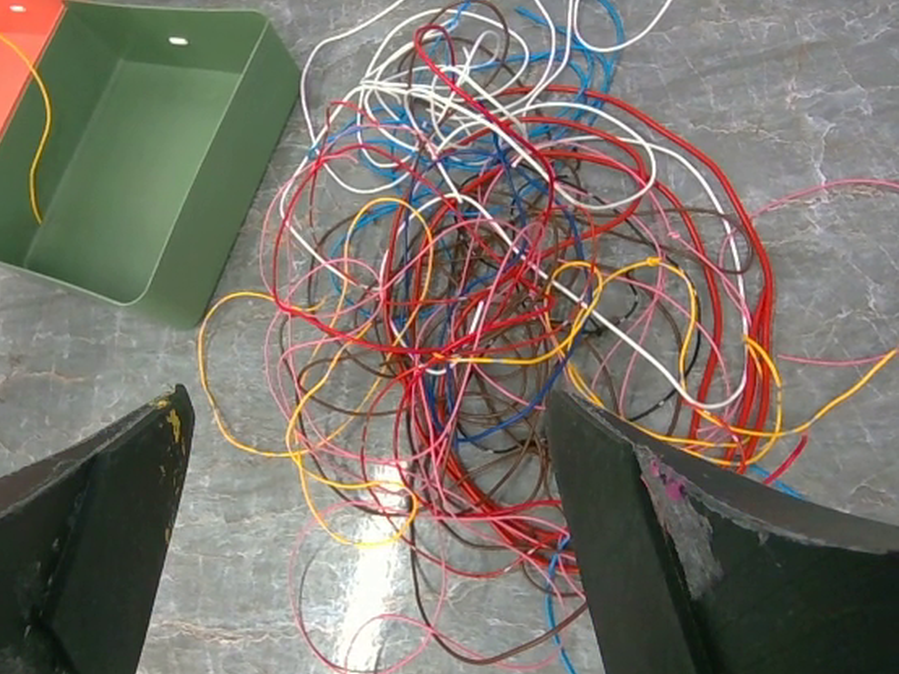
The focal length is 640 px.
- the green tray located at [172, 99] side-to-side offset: left: 6in
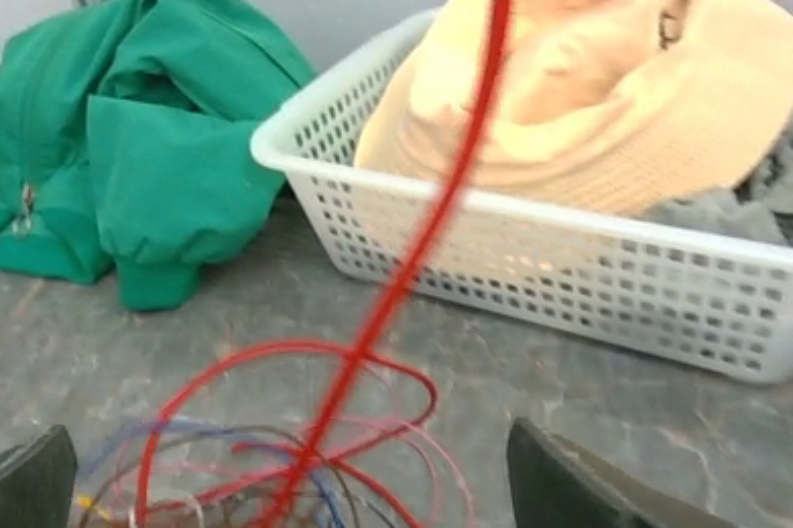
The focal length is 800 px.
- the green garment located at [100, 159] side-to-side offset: left: 5in
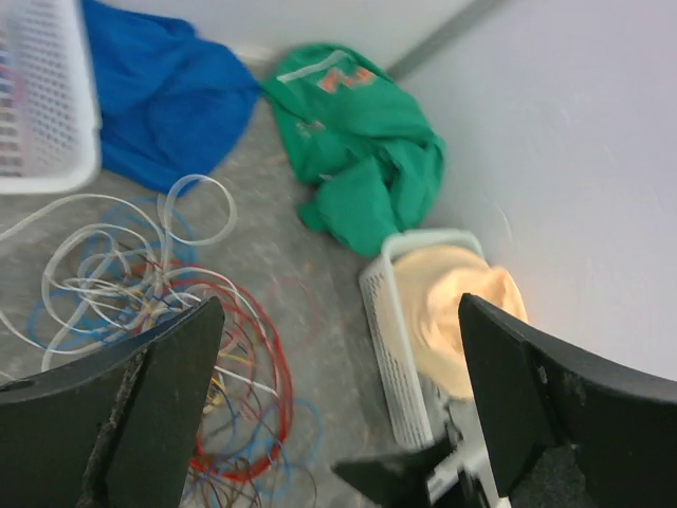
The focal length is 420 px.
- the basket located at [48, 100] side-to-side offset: left: 11in
